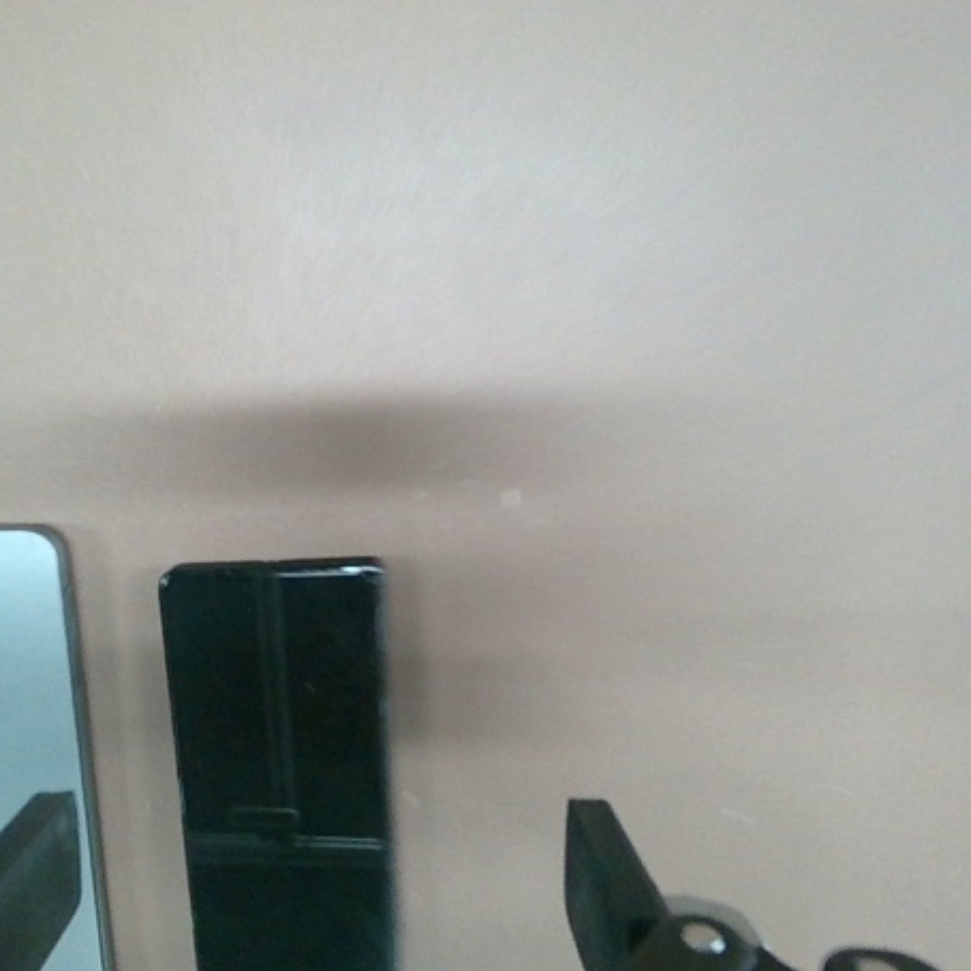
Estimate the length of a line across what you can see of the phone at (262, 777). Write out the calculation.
Physical span ≈ 7.0 cm
Edge pixels: (180, 780), (387, 774)
Apparent span = √((387 - 180)² + (780 - 774)²) = 207 px
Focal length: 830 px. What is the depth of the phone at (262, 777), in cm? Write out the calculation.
Depth = focal length · physical span / apparent span = 830 · 7.0 / 207 = 28.1 cm
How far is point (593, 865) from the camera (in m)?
0.127
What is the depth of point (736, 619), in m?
0.268
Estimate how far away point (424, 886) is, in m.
0.293
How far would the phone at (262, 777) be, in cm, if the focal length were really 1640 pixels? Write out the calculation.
Depth = focal length · physical span / apparent span = 1640 · 7.0 / 207 = 55.5 cm
